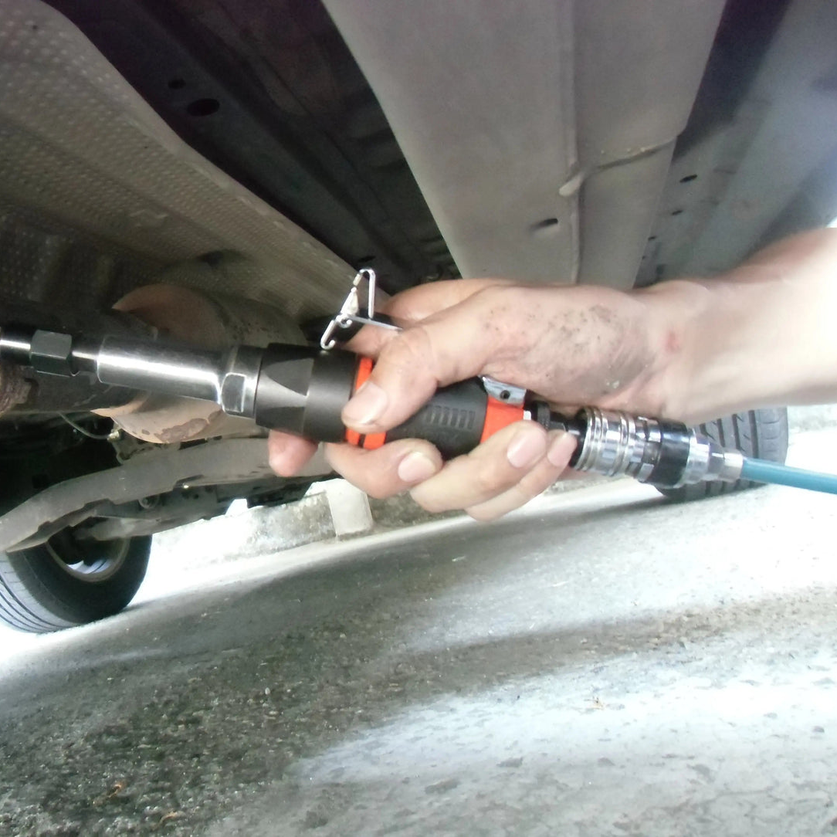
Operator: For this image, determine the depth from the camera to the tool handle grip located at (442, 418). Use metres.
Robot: 0.369
